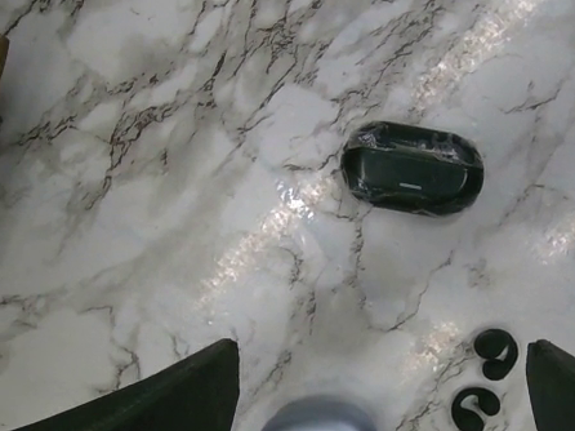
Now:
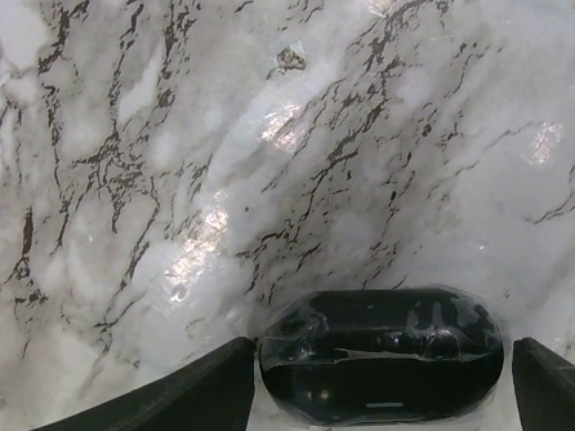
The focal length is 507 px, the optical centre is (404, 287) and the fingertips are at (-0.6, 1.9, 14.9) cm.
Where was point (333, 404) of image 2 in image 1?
[380, 180]
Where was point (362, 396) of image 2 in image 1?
[398, 178]
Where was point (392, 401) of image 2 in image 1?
[415, 184]
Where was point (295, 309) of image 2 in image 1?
[368, 124]
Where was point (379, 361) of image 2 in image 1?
[413, 155]
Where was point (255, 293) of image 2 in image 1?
[336, 126]
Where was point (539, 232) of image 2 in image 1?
[507, 120]
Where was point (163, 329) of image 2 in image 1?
[276, 139]
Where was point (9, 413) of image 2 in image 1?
[168, 177]
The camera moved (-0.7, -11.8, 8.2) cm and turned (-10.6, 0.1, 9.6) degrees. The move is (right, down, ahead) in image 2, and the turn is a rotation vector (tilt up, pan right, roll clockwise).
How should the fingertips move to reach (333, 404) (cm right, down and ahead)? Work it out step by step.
Match in image 1: (380, 180)
Lens distortion: small
With the camera's turn undone = (380, 180) rotated by (10.6, -0.1, -9.6) degrees = (351, 83)
Parallax in y = 83 - 404 = -321 px
Pixels from centre = 83 - 287 = -204 px
Depth = (focal length · move down - pixels from centre · move ahead) / parallax = (507 · (-11.8) - (-204) · 8.2) / (-321) = (-5982.6 - (-1672.8)) / (-321) = -4309.8 / (-321) = 13.4 cm
Right of the camera = (x - centre x) · depth / focal length = (333 - 404) · 13.4 / 507 = -1.9 cm
Down from the camera = (y - centre y) · depth / focal length = (404 - 287) · 13.4 / 507 = 3.1 cm
From the fingertips = (right, down, depth) - fingertips = (-1.9, 3.1, 13.4) - (-0.6, 1.9, 14.9) = (-1.3, 1.2, -1.5) cm
Is that point where the fingertips would close? yes
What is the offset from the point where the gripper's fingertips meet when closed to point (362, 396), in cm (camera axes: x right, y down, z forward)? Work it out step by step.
Match in image 1: (398, 178)
Lens distortion: small
With the camera's turn undone = (398, 178) rotated by (10.6, -0.1, -9.6) degrees = (369, 78)
Parallax in y = 78 - 396 = -318 px
Pixels from centre = 78 - 287 = -209 px
Depth = (focal length · move down - pixels from centre · move ahead) / parallax = (507 · (-11.8) - (-209) · 8.2) / (-318) = (-5982.6 - (-1713.8)) / (-318) = -4268.8 / (-318) = 13.4 cm
Right of the camera = (x - centre x) · depth / focal length = (362 - 404) · 13.4 / 507 = -1.1 cm
Down from the camera = (y - centre y) · depth / focal length = (396 - 287) · 13.4 / 507 = 2.9 cm
From the fingertips = (right, down, depth) - fingertips = (-1.1, 2.9, 13.4) - (-0.6, 1.9, 14.9) = (-0.5, 1.0, -1.5) cm
Is that point where the fingertips would close? yes
